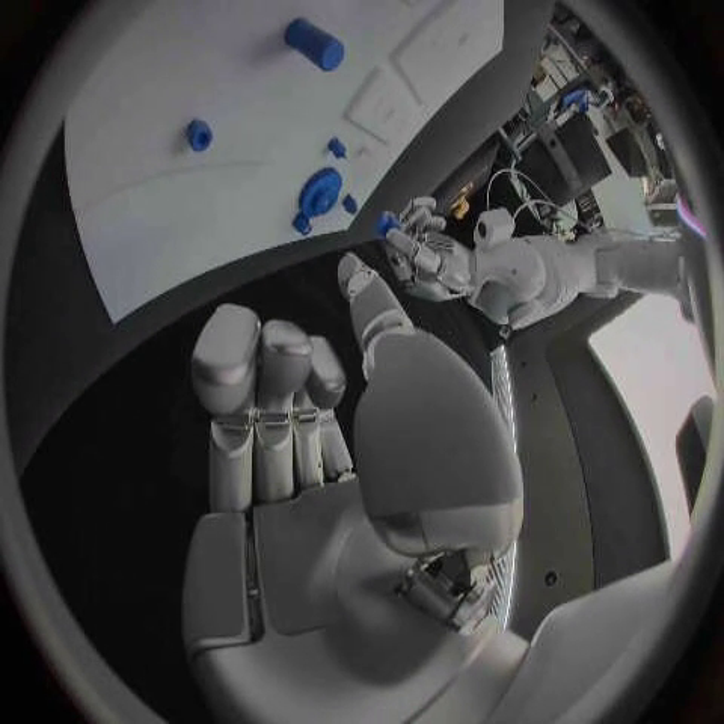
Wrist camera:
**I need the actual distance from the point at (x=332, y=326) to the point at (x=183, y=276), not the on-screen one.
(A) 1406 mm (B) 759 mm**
B

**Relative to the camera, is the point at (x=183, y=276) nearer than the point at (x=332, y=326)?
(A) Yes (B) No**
A

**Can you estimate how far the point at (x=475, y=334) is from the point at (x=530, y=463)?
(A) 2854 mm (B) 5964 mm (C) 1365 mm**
C

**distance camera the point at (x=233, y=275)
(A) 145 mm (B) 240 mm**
B

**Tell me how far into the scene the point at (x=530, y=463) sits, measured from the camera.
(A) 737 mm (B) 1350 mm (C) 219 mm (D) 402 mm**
B

